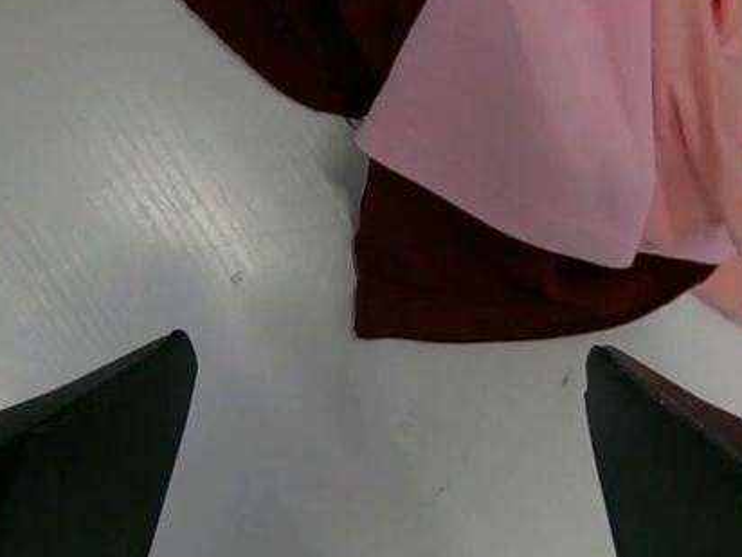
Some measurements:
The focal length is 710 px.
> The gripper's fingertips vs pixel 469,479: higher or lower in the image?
Higher
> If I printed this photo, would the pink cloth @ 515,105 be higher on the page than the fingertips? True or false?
True
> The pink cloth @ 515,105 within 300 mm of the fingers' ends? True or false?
True
